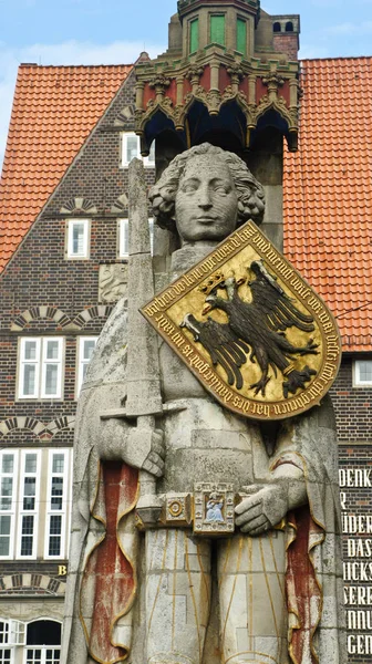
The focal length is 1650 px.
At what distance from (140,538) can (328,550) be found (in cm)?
102

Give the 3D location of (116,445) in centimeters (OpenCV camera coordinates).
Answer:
(-38, 62, 895)

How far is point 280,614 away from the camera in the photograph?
8688 millimetres

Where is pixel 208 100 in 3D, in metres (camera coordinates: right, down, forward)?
(0.14, -1.39, 9.88)

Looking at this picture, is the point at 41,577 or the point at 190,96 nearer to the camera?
the point at 190,96

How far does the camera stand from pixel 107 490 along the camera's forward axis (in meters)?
9.12

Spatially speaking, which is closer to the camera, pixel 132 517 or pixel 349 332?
pixel 132 517

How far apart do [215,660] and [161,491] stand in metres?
0.94

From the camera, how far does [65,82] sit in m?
29.0

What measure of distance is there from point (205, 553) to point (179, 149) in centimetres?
294

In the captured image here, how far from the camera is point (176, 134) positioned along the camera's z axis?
1044cm

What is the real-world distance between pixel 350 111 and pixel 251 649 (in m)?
20.6

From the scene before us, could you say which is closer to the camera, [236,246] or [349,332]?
[236,246]

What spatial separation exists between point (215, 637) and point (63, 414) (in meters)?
17.0

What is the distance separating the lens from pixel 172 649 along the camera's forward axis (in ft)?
28.0

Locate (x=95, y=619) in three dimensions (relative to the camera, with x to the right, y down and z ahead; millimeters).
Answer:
(-488, 1555, 8922)

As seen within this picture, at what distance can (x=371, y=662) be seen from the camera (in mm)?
23938

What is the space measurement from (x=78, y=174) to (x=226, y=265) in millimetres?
17967

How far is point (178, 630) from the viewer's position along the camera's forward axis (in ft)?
28.0

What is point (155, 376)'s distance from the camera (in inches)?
358

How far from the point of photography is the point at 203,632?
8633mm
